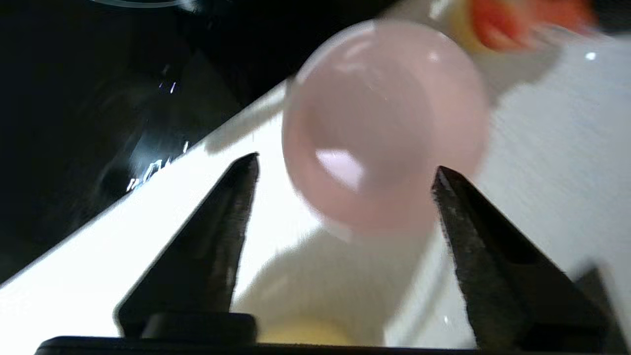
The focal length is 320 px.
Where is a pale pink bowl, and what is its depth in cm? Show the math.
Pixel: (386, 112)
Opposite edges: (316, 210), (451, 40)
Apparent span = √((451 - 316)² + (210 - 40)²) = 217 px
Physical span ≈ 15.6 cm
Depth = focal length · physical span / apparent span = 320 · 15.6 / 217 = 23.0 cm
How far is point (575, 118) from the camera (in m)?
0.267
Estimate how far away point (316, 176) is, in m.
0.247
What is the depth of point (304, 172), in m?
0.244
